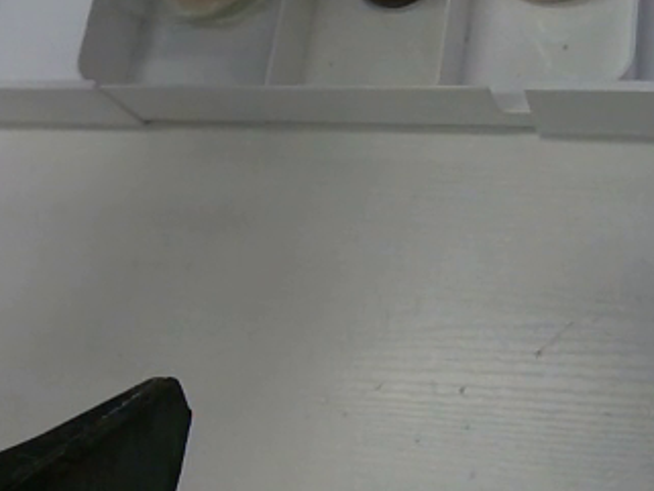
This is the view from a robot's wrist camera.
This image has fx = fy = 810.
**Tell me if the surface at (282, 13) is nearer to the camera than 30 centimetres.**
no

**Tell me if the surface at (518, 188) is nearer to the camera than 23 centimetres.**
no

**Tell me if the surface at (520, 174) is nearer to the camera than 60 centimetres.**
yes

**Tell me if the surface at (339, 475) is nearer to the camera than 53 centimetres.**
yes

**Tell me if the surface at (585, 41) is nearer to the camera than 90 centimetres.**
yes

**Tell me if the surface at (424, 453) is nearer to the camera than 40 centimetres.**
yes

